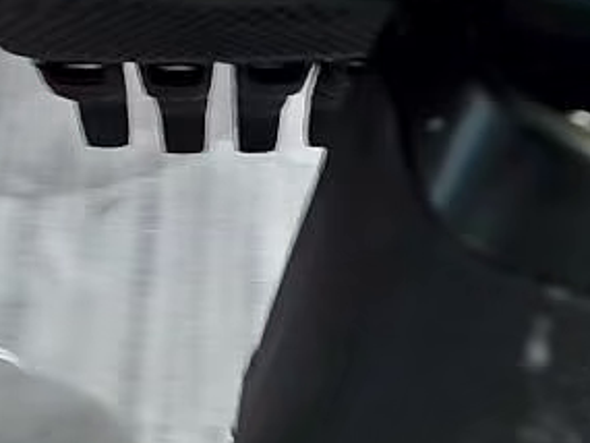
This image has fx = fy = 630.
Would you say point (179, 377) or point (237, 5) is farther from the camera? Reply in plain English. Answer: Point (179, 377), it's more distant.
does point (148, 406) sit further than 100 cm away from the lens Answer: No
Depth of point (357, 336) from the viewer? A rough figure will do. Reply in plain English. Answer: 6 cm or so.
